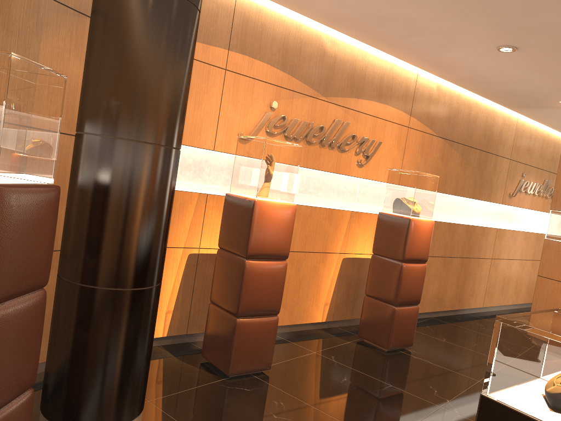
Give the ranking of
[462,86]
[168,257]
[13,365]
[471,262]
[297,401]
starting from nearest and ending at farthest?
[13,365], [297,401], [168,257], [462,86], [471,262]

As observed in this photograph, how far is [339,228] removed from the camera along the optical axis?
5685 mm

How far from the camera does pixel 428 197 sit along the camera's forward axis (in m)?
5.38

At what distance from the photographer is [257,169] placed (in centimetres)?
393

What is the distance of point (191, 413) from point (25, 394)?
135 cm

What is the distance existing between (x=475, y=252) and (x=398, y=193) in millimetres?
3072

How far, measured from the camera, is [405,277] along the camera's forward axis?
5.26 meters

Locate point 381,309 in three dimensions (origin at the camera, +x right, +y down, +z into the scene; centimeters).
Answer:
(112, 110, 539)

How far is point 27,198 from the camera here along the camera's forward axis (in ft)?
6.56

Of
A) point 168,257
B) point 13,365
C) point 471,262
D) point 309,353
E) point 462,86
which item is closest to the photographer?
point 13,365

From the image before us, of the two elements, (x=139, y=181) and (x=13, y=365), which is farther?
(x=139, y=181)

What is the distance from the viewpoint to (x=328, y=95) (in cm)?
527

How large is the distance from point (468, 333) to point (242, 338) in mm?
4034

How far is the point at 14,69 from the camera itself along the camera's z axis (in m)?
1.85

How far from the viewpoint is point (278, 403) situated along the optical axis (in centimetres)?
370

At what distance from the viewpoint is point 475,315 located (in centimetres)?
791

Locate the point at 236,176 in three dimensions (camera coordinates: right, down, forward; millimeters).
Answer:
(-372, -292, 4149)

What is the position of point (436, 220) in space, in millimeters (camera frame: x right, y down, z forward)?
(2218, 136, 6914)

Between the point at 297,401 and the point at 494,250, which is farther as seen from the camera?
the point at 494,250

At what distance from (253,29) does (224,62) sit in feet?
1.50

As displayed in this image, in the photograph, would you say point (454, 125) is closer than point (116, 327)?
No

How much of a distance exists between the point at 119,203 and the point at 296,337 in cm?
319

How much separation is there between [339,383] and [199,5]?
3.23 m
